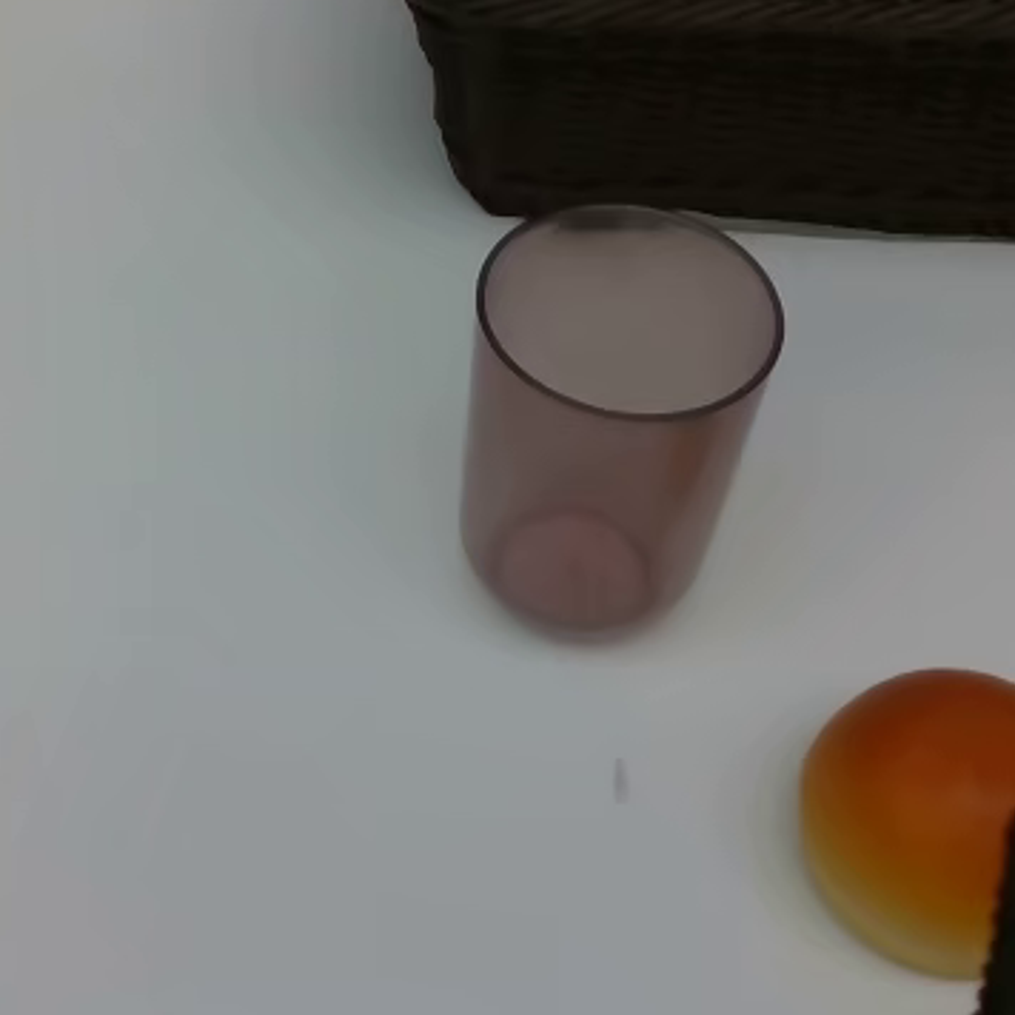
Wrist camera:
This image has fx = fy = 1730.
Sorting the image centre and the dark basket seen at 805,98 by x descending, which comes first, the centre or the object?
The object

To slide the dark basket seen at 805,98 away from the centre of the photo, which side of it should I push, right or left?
Left

